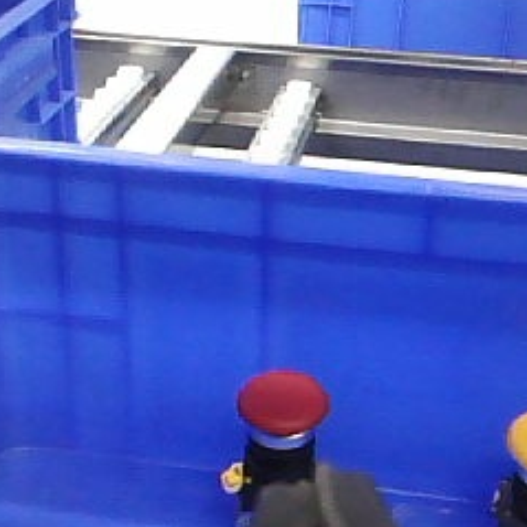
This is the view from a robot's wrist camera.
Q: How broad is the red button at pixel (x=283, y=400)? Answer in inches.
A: roughly 1.5 inches
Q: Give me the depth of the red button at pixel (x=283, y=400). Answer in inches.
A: roughly 17.1 inches
